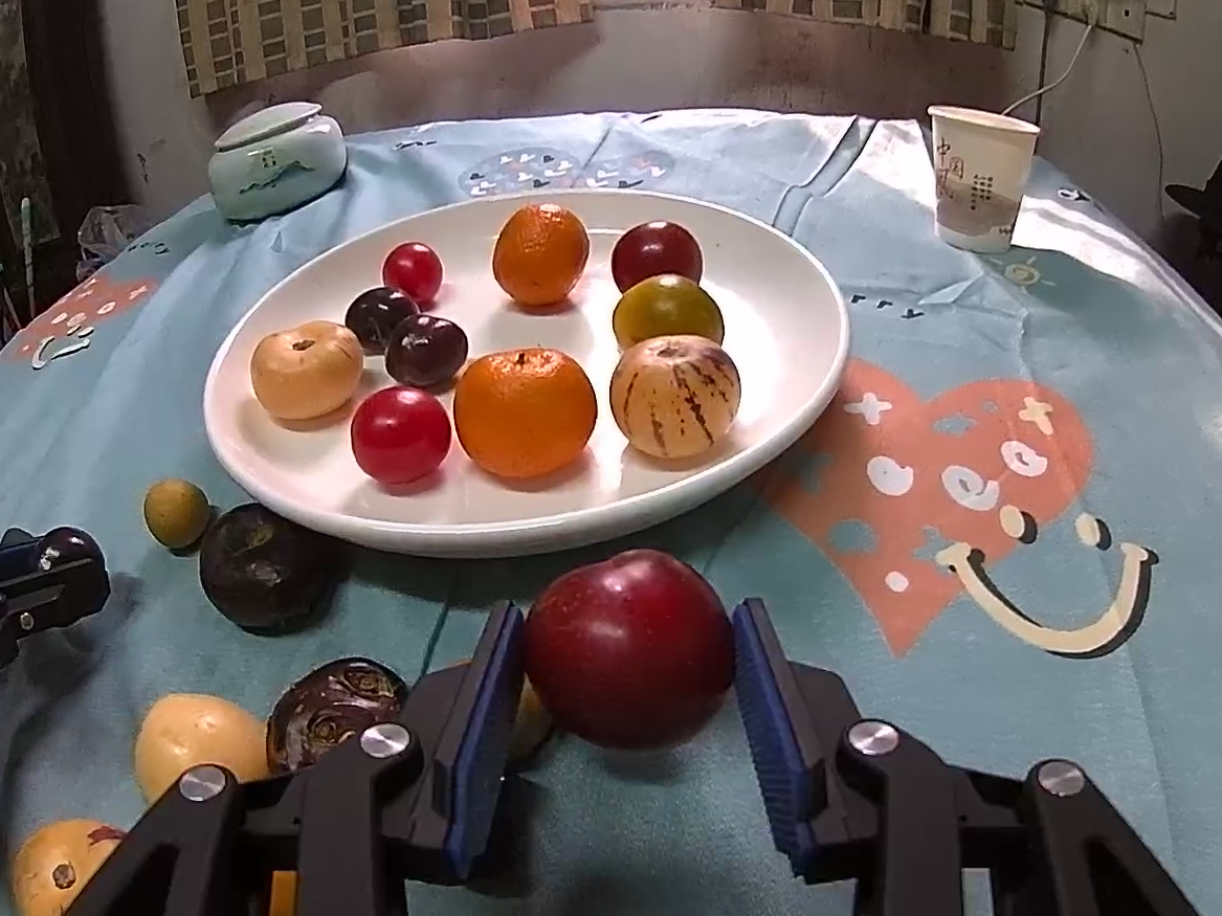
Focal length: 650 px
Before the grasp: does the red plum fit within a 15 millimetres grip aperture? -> Nope
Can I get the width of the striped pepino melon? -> Best guess: 39 millimetres.
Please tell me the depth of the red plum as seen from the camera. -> Roughly 108 millimetres from the viewpoint.
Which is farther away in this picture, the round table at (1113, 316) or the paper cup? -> I'd go with the paper cup.
